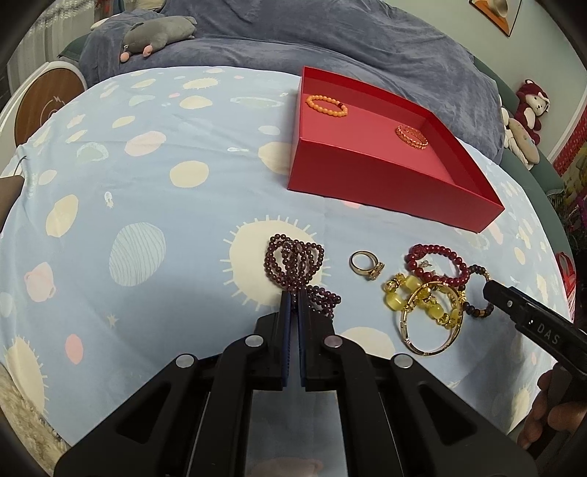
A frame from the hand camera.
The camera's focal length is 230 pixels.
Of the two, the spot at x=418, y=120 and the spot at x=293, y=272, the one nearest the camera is the spot at x=293, y=272.
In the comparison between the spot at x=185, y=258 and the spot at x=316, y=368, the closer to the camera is the spot at x=316, y=368.
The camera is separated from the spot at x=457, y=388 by 4.3 inches.
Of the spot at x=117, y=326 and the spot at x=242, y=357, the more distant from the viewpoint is the spot at x=117, y=326.
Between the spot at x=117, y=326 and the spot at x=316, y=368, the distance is 4.6 inches.
